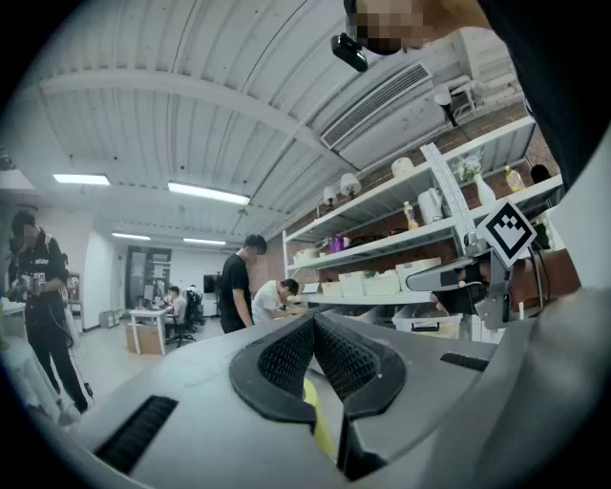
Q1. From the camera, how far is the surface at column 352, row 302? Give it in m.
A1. 1.15 m

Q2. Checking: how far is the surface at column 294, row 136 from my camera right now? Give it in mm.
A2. 1322 mm

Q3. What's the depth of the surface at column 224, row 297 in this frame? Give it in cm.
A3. 112 cm

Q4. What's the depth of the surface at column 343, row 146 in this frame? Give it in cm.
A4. 146 cm

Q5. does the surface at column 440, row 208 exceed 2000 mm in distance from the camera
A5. no

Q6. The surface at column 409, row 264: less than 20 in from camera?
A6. no

